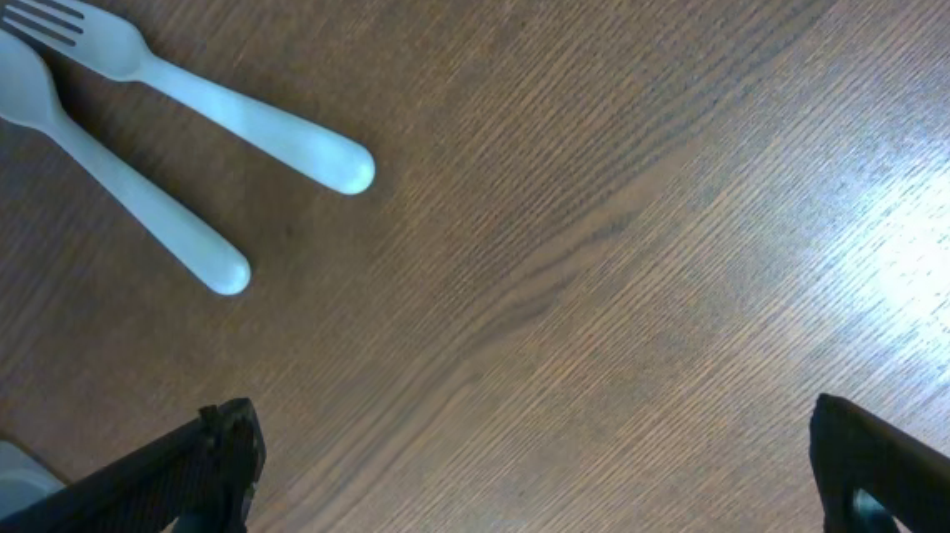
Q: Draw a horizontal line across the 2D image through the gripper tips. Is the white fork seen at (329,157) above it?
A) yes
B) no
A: A
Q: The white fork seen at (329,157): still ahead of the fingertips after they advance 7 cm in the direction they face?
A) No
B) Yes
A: B
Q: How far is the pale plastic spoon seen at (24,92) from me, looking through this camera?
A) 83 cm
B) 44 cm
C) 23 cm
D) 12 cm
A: C
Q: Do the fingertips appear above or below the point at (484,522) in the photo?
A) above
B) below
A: A
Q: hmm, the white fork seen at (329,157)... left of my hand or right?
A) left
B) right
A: A
